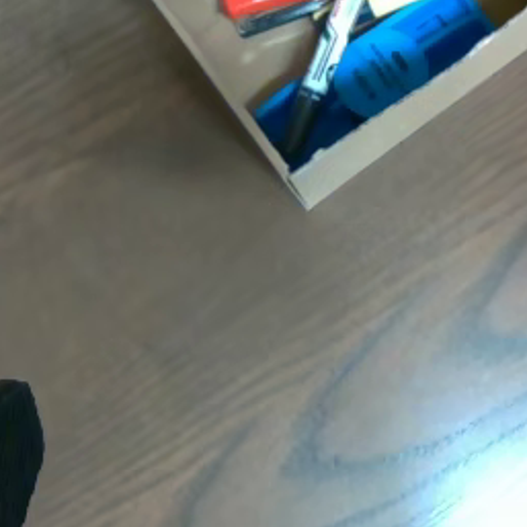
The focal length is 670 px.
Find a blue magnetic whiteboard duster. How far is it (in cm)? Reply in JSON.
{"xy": [431, 31], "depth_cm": 37.7}
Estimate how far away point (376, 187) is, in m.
0.386
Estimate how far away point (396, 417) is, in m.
0.361
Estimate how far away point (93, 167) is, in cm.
39.9
